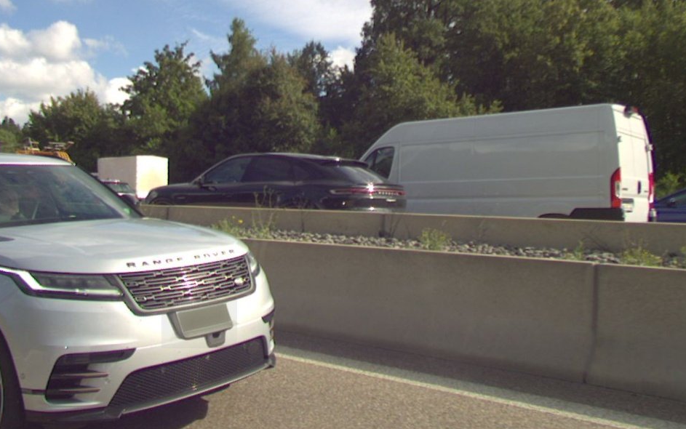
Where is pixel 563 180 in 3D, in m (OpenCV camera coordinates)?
(3.42, -0.53, 11.87)

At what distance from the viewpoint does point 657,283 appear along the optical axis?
524cm

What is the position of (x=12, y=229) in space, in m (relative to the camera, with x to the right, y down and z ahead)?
(-2.60, 0.12, 5.47)

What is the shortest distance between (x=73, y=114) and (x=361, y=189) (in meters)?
55.3

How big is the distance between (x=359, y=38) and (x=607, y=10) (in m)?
21.3

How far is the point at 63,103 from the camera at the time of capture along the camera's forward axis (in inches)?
2374

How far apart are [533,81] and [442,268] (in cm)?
4328

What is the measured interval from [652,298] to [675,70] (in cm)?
4481

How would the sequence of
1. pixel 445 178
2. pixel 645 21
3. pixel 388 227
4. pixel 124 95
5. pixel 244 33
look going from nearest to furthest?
1. pixel 388 227
2. pixel 445 178
3. pixel 645 21
4. pixel 124 95
5. pixel 244 33

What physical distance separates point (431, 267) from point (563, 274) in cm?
109

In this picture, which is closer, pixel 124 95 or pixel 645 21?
pixel 645 21

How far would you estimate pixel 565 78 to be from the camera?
4317 cm

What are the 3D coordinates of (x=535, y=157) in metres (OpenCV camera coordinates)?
(3.07, -0.91, 12.14)

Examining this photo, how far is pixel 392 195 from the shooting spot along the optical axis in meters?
10.4

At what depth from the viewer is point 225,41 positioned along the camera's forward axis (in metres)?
64.2

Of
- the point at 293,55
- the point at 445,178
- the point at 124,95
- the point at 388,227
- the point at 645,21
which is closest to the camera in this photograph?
the point at 388,227

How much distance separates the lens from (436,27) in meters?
54.1

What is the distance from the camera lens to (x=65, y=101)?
61.5m

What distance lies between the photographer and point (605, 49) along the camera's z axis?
146 ft

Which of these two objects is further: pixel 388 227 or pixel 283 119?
pixel 283 119

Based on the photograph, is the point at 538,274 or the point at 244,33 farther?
the point at 244,33

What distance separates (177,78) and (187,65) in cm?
269

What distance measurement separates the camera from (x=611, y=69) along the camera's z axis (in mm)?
44807
